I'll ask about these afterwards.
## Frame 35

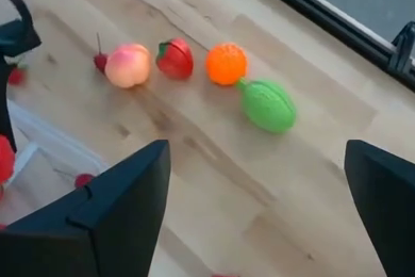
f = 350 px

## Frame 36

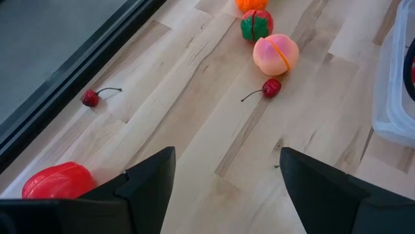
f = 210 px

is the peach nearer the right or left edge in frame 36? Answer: right
